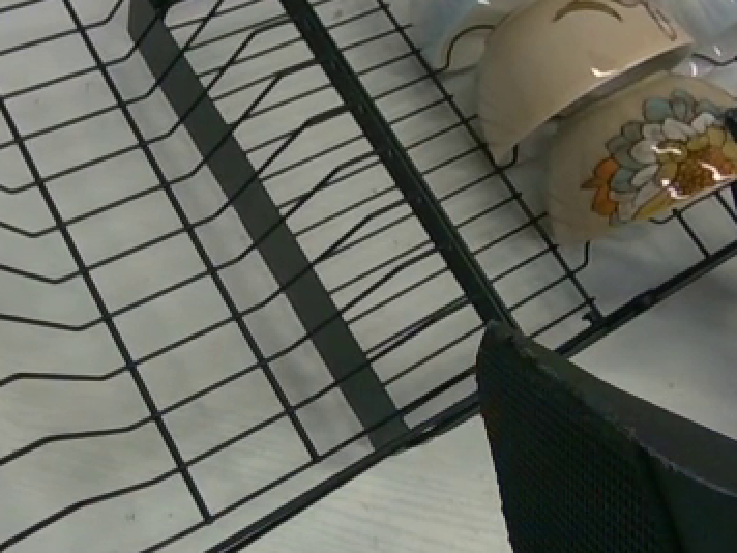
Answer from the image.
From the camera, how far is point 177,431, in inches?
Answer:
The depth is 15 in.
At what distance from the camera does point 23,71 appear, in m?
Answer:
Its depth is about 0.42 m.
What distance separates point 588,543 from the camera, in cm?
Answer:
10 cm from the camera.
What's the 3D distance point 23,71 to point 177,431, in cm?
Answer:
That's roughly 22 cm.
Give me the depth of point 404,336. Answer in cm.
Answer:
Around 44 cm.
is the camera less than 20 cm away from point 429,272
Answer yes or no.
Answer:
no
